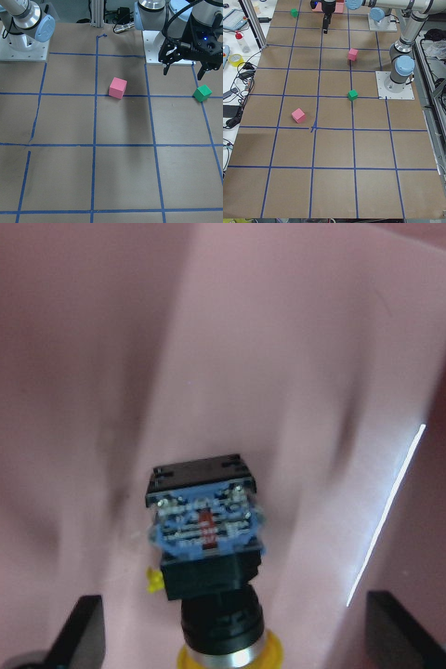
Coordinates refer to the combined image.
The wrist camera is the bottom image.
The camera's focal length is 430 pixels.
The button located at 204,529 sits four centimetres from the gripper's fingertips.
